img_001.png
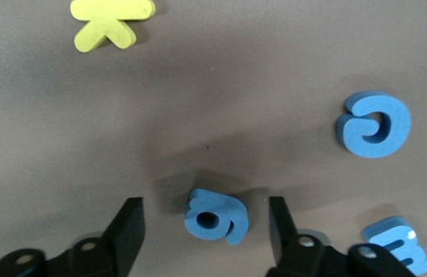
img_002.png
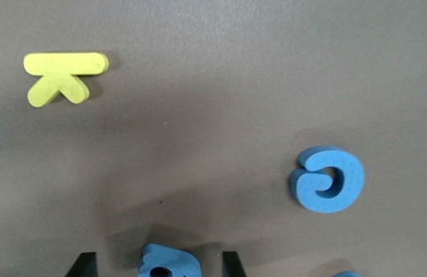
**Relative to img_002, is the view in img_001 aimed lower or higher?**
lower

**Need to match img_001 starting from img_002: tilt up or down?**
down

